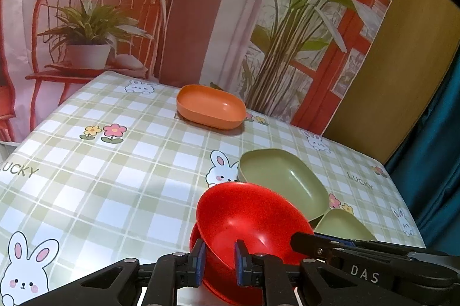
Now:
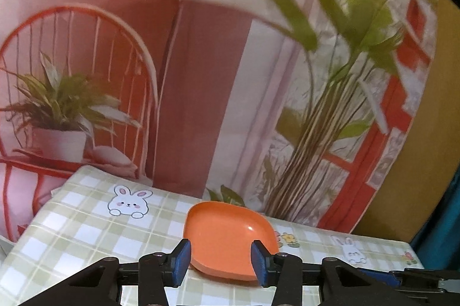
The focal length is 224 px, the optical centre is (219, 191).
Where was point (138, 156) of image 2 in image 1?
[149, 61]
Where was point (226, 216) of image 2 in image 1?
[210, 96]
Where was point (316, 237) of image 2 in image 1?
[285, 125]
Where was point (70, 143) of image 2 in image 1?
[97, 54]
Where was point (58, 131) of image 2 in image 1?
[88, 46]
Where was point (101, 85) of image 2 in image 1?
[126, 11]
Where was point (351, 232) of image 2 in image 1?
[323, 134]
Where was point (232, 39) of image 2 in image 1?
out of view
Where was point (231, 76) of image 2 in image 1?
[217, 3]
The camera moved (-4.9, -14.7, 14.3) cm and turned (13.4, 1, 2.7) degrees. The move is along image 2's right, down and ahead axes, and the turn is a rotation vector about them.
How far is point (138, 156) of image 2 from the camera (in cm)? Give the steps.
In image 1: (149, 61)
Lens distortion: too large to triangulate
Estimated depth: about 43.0 cm
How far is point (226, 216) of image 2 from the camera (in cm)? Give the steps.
In image 1: (210, 96)
Lens distortion: too large to triangulate
Estimated depth: about 39.1 cm
